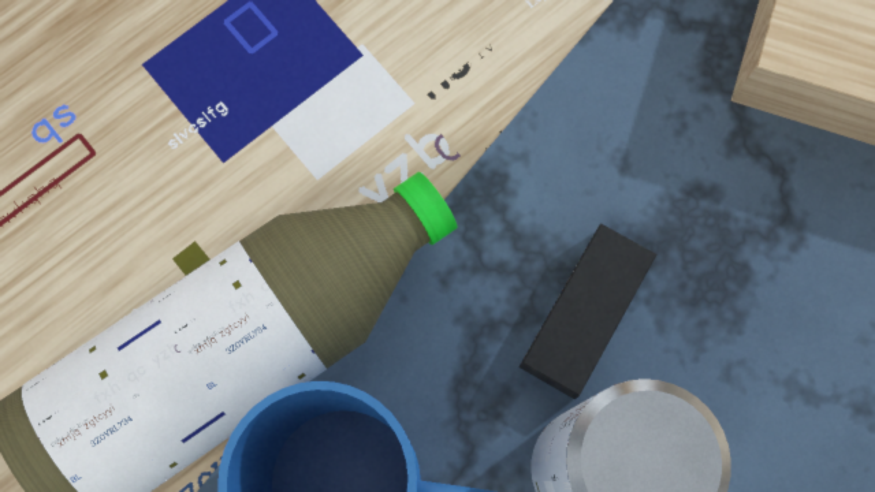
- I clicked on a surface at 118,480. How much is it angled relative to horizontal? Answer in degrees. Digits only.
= 51
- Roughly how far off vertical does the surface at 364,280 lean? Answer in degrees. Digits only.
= 46
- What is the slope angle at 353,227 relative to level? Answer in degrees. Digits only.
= 31
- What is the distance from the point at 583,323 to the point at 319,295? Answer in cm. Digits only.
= 12.1
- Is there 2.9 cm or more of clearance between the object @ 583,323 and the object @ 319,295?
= yep
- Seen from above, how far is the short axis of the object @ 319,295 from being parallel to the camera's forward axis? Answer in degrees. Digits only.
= 35
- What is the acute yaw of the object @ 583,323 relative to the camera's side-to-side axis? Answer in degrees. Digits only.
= 60
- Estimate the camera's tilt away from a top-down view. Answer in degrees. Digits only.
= 13
